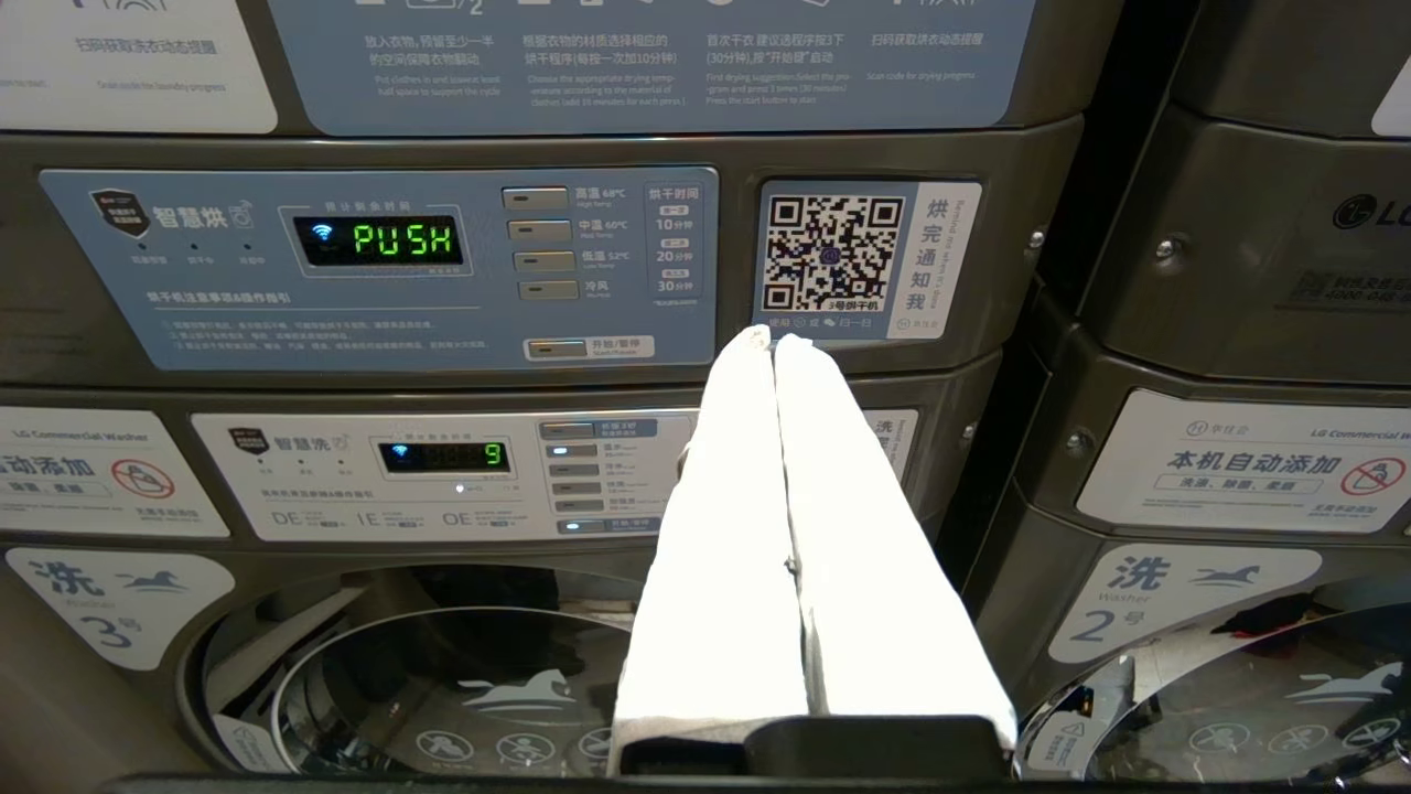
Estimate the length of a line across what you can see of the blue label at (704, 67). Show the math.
Physical span ≈ 28.0 cm
Edges: (292, 67), (1016, 67)
Apparent span = 1016 - 292 = 724 px
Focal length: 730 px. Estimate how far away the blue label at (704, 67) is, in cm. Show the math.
Depth = focal length * physical span / apparent span = 730 * 28.0 / 724 = 28.2 cm
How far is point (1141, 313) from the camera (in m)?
0.390
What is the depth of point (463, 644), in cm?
56.8
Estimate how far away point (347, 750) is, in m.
0.663
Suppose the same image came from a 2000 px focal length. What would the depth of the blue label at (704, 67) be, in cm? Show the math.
Depth = focal length * physical span / apparent span = 2000 * 28.0 / 724 = 77.3 cm
